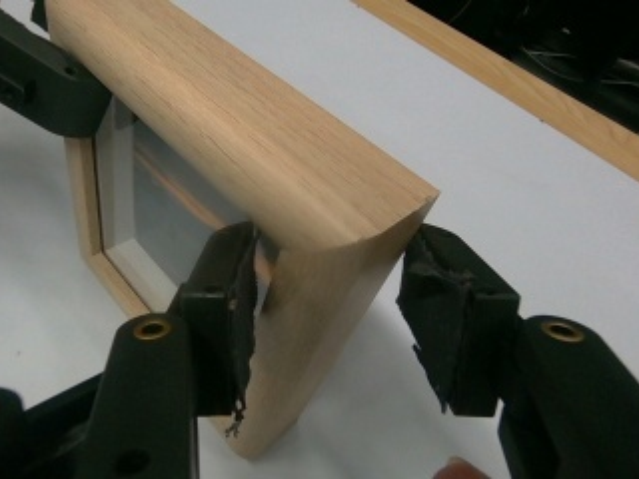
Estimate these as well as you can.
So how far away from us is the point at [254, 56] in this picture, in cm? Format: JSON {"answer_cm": 33.3}
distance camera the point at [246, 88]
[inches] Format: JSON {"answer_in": 3.7}
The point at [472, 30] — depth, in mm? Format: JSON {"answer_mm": 1542}
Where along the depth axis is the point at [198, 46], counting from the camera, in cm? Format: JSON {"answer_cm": 10.1}
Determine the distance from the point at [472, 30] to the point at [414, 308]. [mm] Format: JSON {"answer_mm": 1706}
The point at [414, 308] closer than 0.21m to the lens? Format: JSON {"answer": true}
